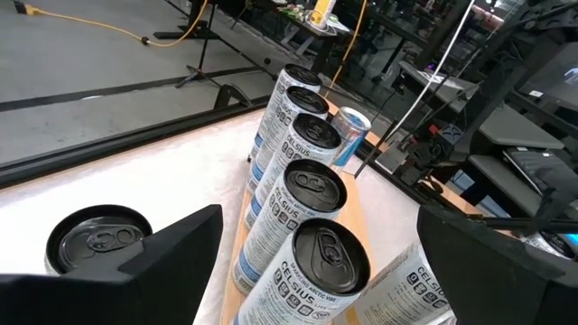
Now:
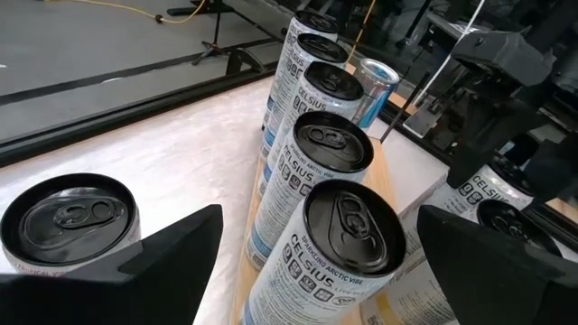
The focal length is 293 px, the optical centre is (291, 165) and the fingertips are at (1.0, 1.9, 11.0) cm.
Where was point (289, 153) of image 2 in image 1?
[279, 194]
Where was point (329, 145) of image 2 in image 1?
[311, 189]
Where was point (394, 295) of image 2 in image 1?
[360, 309]
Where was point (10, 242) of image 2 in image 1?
[53, 262]
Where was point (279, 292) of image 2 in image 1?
[268, 309]
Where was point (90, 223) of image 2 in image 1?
[116, 247]
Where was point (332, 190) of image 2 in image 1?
[314, 227]
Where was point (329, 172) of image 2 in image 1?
[311, 211]
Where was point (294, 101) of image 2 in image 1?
[283, 146]
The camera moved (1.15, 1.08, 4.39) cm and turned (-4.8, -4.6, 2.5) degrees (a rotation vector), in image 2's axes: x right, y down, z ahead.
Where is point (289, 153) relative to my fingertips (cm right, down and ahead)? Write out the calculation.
Same point in image 1: (279, 194)
Lens distortion: small
Corrected for the turn = (279, 194) rotated by (4.8, 4.6, -2.5) degrees = (303, 169)
Shift in y = 169 - 153 = 16 px
Pixels from centre = 169 - 165 = 4 px
Depth = (focal length × move down - pixels from centre × move ahead) / shift = (293 × 1.08 - 4 × 4.39) / 16 = (316.44 - 17.56) / 16 = 298.88 / 16 = 18.7 cm
Right of the camera = (x - centre x) × depth / focal length = (289 - 291) × 18.7 / 293 = -0.1 cm
Down from the camera = (y - centre y) × depth / focal length = (153 - 165) × 18.7 / 293 = -0.8 cm
Offset = (right, down, depth) - fingertips = (-0.1, -0.8, 18.7) - (1.0, 1.9, 11.0) = (-1.1, -2.7, 7.7) cm
Between the fingers? no
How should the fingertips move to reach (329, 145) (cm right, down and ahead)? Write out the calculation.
Same point in image 1: (311, 189)
Lens distortion: small
Corrected for the turn = (311, 189) rotated by (4.8, 4.6, -2.5) degrees = (335, 163)
Shift in y = 163 - 145 = 18 px
Pixels from centre = 163 - 165 = -2 px
Depth = (focal length × move down - pixels from centre × move ahead) / shift = (293 × 1.08 - (-2) × 4.39) / 18 = (316.44 - (-8.78)) / 18 = 325.22 / 18 = 18.1 cm
Right of the camera = (x - centre x) × depth / focal length = (329 - 291) × 18.1 / 293 = 2.3 cm
Down from the camera = (y - centre y) × depth / focal length = (145 - 165) × 18.1 / 293 = -1.2 cm
Offset = (right, down, depth) - fingertips = (2.3, -1.2, 18.1) - (1.0, 1.9, 11.0) = (1.3, -3.1, 7.1) cm
Between the fingers? no
